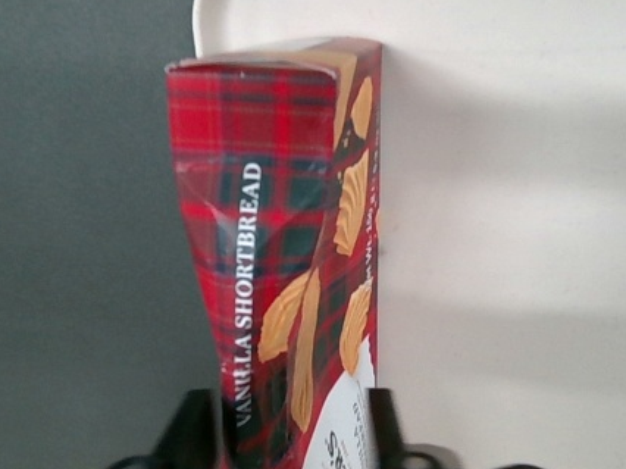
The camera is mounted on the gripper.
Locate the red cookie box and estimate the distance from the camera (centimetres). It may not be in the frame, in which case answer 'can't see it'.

(287, 263), 13.8 cm

